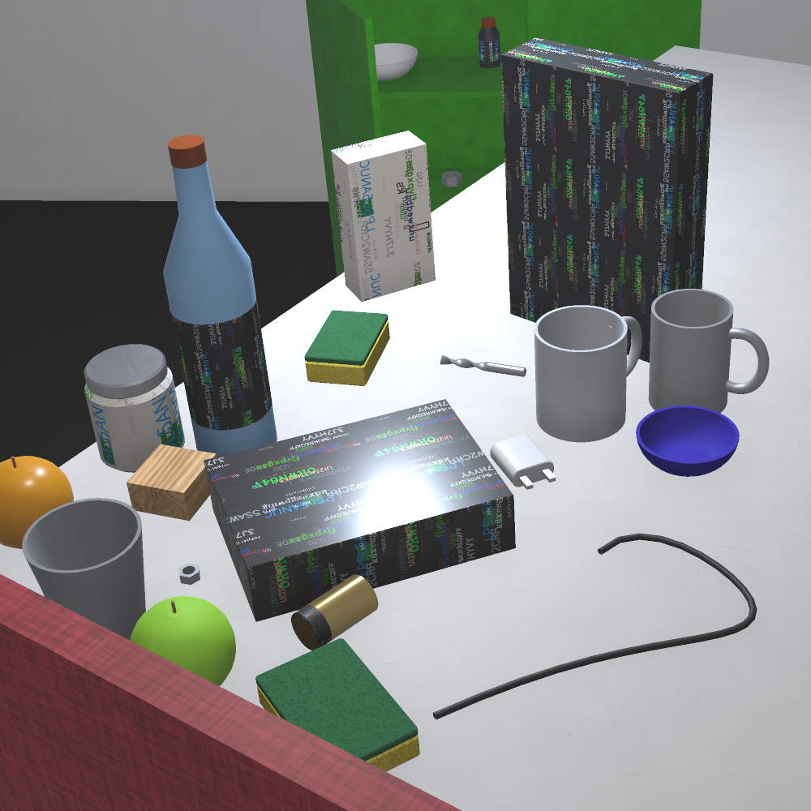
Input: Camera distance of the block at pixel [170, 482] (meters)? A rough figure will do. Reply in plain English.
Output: Looking through the camera, the block at pixel [170, 482] is about 1.2 metres away.
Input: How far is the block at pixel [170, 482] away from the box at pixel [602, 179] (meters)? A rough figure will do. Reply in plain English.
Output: The distance separating the block at pixel [170, 482] and the box at pixel [602, 179] is roughly 0.5 metres.
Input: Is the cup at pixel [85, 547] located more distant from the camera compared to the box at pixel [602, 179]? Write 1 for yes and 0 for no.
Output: 0
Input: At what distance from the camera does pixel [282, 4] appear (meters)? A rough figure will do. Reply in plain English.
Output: In this image, the depth of pixel [282, 4] is roughly 3.4 metres.
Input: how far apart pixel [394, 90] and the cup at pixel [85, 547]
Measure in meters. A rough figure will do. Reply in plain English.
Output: The estimated distance from the cup at pixel [85, 547] to pixel [394, 90] is 1.9 metres.
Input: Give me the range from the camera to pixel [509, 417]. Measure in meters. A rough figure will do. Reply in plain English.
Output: From the viewpoint of this photo, pixel [509, 417] is 1.3 metres away.
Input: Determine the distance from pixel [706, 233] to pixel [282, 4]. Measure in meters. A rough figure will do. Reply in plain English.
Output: Pixel [282, 4] lies at a distance from pixel [706, 233] of about 2.1 metres.
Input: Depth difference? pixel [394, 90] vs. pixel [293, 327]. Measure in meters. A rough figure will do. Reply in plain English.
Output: Relative to pixel [293, 327], pixel [394, 90] is further back by 1.4 metres.
